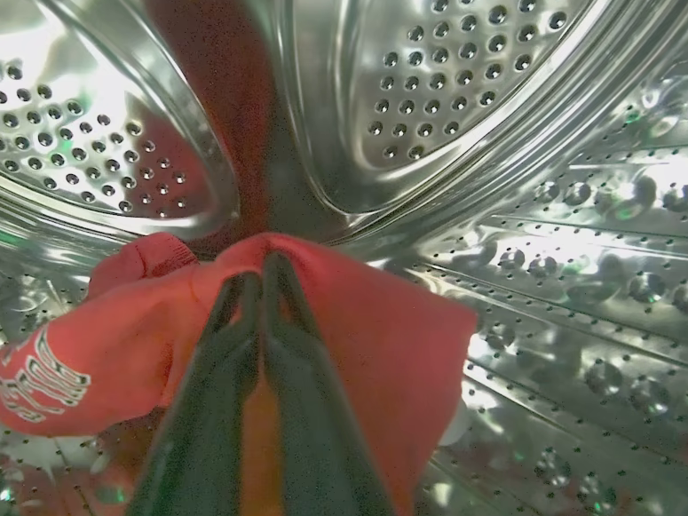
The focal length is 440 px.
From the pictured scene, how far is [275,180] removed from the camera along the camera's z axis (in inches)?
12.45

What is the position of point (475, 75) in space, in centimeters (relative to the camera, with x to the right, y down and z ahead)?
(8.2, -11.6, 28.7)

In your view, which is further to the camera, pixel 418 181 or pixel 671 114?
pixel 418 181

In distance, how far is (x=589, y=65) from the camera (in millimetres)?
275

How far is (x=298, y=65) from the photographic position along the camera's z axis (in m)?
0.262

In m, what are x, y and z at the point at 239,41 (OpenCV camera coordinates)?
(-0.061, -0.128, 0.245)

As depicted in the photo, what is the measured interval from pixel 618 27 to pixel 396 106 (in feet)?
0.420

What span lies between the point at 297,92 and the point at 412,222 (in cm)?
12.6

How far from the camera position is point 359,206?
0.335 m

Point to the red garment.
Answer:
(96, 367)

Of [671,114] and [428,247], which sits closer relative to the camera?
[671,114]

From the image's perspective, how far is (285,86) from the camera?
27.0 centimetres

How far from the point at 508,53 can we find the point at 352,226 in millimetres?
151

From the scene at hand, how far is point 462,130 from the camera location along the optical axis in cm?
31.0

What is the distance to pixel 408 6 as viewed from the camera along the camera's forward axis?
0.256m

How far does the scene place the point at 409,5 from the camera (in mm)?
256
